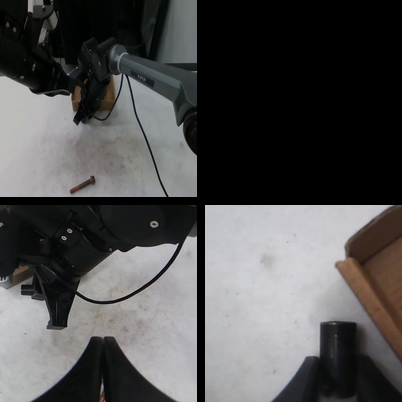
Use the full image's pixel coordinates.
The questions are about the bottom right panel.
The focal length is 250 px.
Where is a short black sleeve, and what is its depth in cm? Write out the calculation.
Pixel: (338, 347)
Opposite edges: (338, 321), (338, 397)
Size in the image = 397 - 321 = 76 px
True size ≈ 3.3 cm
Distance from the camera = focal length × true size / size in the image = 250 × 3.3 / 76 = 10.9 cm
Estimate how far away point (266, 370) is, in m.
0.127
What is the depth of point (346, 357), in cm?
11.1
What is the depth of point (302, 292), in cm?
12.7
